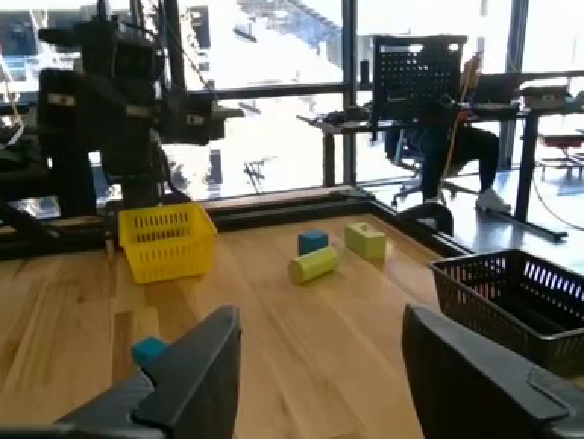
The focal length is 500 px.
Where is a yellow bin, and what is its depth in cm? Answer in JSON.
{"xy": [175, 246], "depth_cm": 58.9}
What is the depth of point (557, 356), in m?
0.37
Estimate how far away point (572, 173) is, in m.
4.20
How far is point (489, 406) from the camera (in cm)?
6.9
